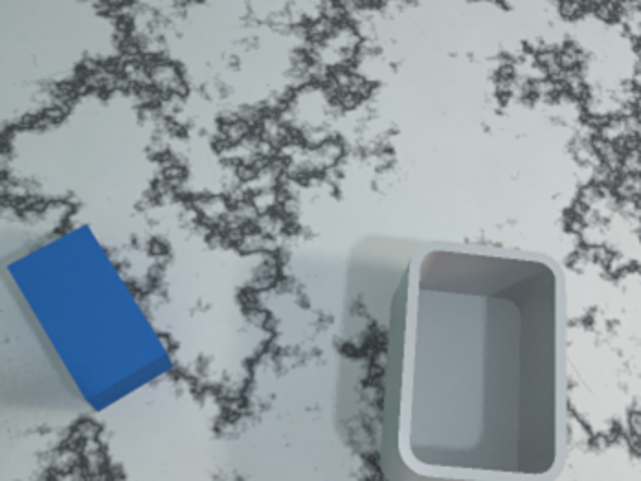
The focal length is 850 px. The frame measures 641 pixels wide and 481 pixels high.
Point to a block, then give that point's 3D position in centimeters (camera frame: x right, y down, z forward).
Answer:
[90,318], at (-11.8, 4.0, 44.5)

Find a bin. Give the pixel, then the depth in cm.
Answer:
(476, 371), 47.8 cm

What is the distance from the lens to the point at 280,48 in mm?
551

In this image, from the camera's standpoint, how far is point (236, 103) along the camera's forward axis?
53.4 cm

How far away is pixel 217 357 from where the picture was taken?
476mm

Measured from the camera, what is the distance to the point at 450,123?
53.9cm

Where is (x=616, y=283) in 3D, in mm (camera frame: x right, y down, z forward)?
(181, 26, 507)

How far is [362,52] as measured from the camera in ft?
1.82

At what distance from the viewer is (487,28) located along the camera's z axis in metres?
0.57

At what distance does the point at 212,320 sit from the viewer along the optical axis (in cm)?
48.3

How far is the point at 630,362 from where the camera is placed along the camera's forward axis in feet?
1.60
